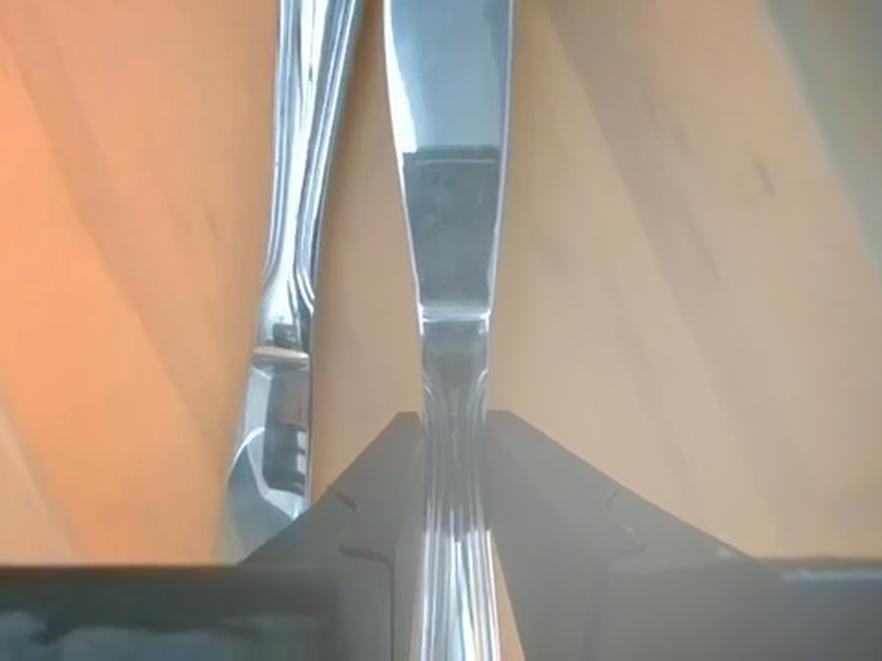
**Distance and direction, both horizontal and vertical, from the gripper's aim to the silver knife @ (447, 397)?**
left 0.3 centimeters, up 0.9 centimeters

